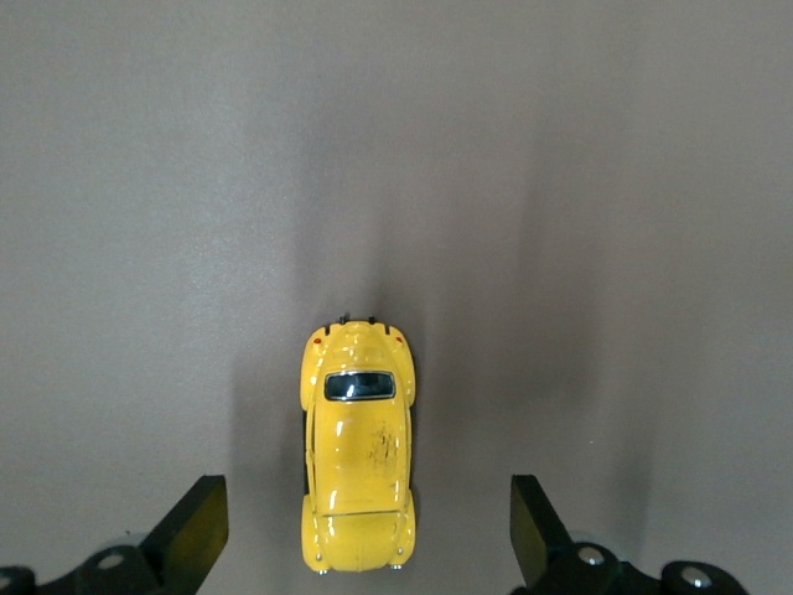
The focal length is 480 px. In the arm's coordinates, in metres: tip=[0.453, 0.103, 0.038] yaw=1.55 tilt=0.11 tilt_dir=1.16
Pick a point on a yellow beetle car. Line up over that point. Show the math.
Yellow beetle car: at (356, 466)
Going straight down, the gripper lands at: (369, 480)
Error right in the image ≈ -0.004 m
Error up in the image ≈ 0.006 m
Image right, in the arm's axes = (cos(yaw), sin(yaw)) = (cos(1.55), sin(1.55)) = (0.021, 1.000)
Image up, in the arm's axes = (-sin(yaw), cos(yaw)) = (-1.000, 0.021)
Move = error right · image right + error up · image up = -0.004 · (0.021, 1.000) + 0.006 · (-1.000, 0.021) = (-0.006, -0.004) m
New position = tip + move = (0.453, 0.103) + (-0.006, -0.004) = (0.447, 0.099) m
Distance to move = √((-0.006)² + (-0.004)²) = 0.007 m
Already lined up (within 0.02 m)? 0.007 < 0.02, so yes
